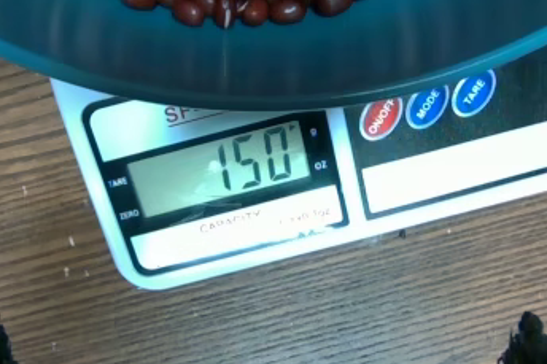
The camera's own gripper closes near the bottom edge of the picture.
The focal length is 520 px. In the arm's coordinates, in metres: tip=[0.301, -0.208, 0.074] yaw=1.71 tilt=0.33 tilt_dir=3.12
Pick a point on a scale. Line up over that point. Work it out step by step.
Scale: at (229, 189)
Where the gripper would land: (254, 253)
Gap right in the image: about -0.008 m
Gap up in the image: about 0.020 m
Image right, in the arm's axes = (cos(yaw), sin(yaw)) = (cos(1.71), sin(1.71)) = (-0.139, 0.990)
Image up, in the arm's axes = (-sin(yaw), cos(yaw)) = (-0.990, -0.139)
Move = gap right * image right + gap up * image up = -0.008 * (-0.139, 0.990) + 0.020 * (-0.990, -0.139) = (-0.019, -0.011) m
New position = tip + move = (0.301, -0.208) + (-0.019, -0.011) = (0.282, -0.219) m
Distance to move = sqrt((-0.019)^2 + (-0.011)^2) = 0.022 m
Already lined up (within 0.02 m)? 0.022 >= 0.02, so no
